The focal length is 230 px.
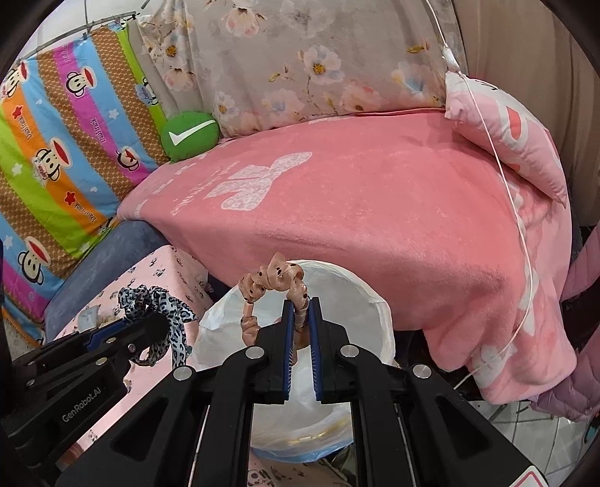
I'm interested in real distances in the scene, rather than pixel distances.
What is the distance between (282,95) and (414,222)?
86.5cm

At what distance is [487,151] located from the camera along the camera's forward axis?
0.390 m

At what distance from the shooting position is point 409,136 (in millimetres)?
502

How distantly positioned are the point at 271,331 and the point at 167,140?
4.572ft

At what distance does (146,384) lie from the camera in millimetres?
248

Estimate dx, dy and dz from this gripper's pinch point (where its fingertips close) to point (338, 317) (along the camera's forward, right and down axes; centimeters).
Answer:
(24.6, 6.1, 7.3)

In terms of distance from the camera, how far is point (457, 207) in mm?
292

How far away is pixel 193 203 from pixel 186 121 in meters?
0.873

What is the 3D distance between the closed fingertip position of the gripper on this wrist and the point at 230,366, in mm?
64

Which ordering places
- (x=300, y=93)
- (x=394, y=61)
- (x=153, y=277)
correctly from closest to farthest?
(x=153, y=277) < (x=394, y=61) < (x=300, y=93)

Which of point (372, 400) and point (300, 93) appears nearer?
point (372, 400)

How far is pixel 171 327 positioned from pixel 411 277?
28.1 centimetres

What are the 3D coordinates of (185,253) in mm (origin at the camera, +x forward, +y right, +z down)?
(625, -340, 5)

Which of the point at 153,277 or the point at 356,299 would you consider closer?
the point at 356,299

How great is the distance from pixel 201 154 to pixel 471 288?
1.226m

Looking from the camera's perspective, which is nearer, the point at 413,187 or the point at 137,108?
the point at 413,187

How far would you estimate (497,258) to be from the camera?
219mm

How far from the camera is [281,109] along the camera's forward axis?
0.905 m

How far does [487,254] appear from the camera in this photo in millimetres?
228

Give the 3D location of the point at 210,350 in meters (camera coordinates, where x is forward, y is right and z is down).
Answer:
(0.278, -0.122, 0.132)

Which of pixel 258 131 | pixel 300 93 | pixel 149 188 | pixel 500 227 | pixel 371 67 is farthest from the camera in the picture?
pixel 258 131

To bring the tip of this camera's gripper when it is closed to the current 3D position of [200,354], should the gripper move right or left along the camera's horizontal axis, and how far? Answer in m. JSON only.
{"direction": "left", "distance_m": 0.132}

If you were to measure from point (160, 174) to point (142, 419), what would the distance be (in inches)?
50.93

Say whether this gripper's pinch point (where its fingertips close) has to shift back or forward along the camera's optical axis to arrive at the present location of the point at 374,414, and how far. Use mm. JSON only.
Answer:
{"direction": "back", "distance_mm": 80}

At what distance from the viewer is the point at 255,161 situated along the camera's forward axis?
2.177ft

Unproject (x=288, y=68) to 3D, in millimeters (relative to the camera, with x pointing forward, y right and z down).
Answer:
(715, -51, -733)

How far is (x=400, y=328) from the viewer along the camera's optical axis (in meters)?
0.374
